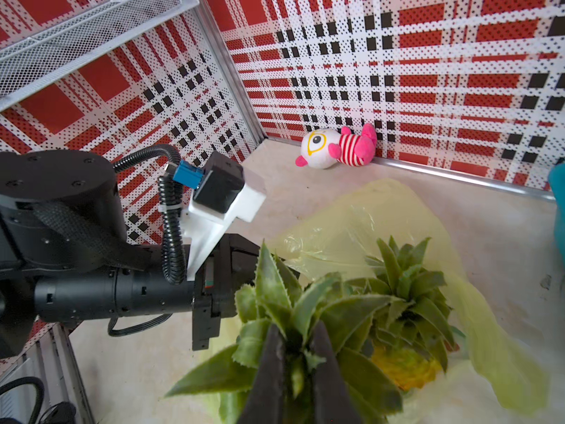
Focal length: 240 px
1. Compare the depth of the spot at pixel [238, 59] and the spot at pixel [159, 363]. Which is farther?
the spot at pixel [238, 59]
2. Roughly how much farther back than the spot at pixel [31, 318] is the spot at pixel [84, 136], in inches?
14 inches
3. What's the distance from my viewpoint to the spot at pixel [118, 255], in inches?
7 inches
